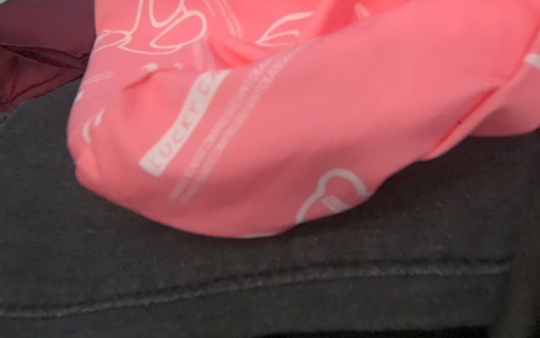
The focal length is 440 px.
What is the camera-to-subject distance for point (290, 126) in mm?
90

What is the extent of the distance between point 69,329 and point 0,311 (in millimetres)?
25

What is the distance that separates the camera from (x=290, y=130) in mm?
90

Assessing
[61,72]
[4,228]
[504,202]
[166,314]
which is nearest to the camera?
[504,202]

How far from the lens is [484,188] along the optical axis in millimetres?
110

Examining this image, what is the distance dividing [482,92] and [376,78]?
0.87 inches

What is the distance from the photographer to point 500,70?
0.277 ft

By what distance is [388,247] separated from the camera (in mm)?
107

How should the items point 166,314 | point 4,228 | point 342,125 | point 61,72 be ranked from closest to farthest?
point 342,125, point 166,314, point 4,228, point 61,72

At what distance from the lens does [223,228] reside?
11.2 centimetres

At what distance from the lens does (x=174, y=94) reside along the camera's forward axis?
99 mm

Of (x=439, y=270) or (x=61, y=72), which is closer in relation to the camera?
(x=439, y=270)

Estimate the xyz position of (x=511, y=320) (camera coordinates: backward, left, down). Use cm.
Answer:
(-10.7, -6.1, 3.5)

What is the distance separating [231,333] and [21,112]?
0.126 metres

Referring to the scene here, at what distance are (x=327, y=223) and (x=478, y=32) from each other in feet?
0.187

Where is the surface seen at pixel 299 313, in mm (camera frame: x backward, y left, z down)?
(-114, -8, 34)

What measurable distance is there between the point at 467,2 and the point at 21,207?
0.157 metres

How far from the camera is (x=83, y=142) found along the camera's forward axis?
0.111 metres

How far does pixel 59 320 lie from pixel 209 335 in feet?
0.167

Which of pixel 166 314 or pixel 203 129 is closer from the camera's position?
pixel 203 129

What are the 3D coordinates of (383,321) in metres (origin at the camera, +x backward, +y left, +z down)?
(-0.104, -0.028, 0.033)

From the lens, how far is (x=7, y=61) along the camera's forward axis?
249 mm

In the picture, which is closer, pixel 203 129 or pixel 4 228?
pixel 203 129
